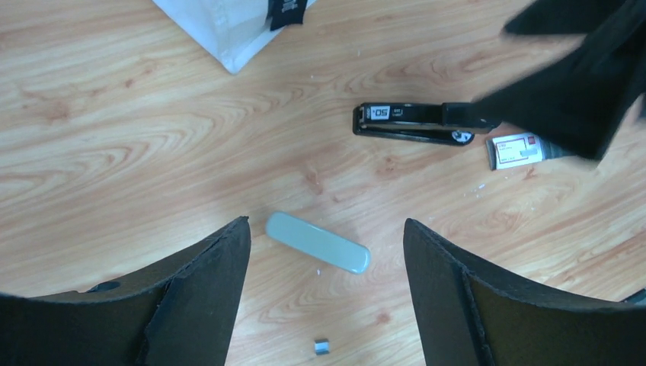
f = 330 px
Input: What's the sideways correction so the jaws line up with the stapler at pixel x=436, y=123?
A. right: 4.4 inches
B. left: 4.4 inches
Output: A.
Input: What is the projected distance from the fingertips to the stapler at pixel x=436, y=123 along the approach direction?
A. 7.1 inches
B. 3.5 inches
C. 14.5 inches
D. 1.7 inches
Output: A.
